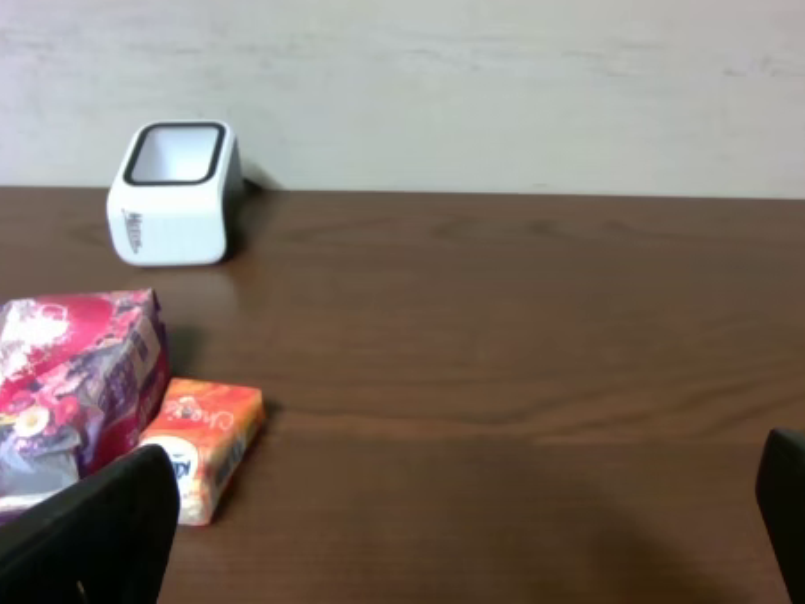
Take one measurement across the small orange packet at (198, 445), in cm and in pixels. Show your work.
Physical span: about 4.3 cm
Edge pixels: (154, 421), (235, 465)
Apparent span = sqrt((235 - 154)^2 + (465 - 421)^2) = 92 px
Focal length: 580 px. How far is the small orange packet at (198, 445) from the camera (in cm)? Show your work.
Distance from the camera = focal length * physical span / apparent span = 580 * 4.3 / 92 = 27.1 cm
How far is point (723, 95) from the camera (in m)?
0.551
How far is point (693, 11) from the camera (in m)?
0.514
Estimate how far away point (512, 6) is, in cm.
50.9
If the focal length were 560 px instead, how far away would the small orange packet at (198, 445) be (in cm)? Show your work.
Distance from the camera = focal length * physical span / apparent span = 560 * 4.3 / 92 = 26.2 cm
